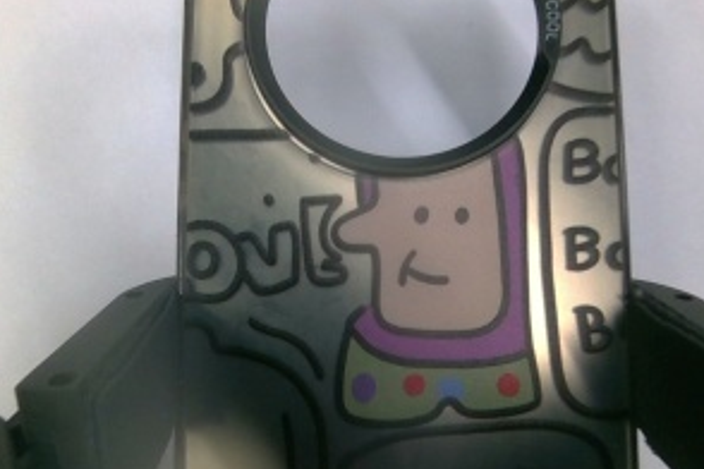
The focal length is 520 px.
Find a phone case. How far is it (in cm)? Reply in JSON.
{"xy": [405, 429], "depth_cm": 7.5}
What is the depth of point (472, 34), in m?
0.12
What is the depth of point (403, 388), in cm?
7.6
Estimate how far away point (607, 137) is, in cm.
7.7
